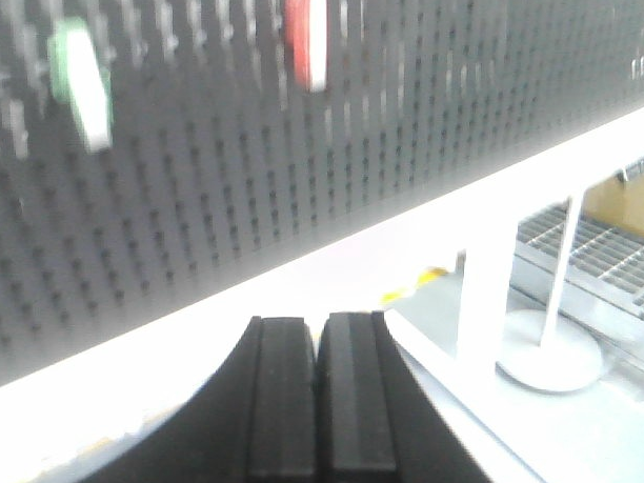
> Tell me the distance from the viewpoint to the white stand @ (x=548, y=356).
136.1 cm
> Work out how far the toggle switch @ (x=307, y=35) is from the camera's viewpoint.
29.3 cm
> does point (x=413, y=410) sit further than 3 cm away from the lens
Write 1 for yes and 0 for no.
1
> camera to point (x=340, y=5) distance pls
31.2 cm
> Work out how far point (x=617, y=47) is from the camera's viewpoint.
50.3 cm
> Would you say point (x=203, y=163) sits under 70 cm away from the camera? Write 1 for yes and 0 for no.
1
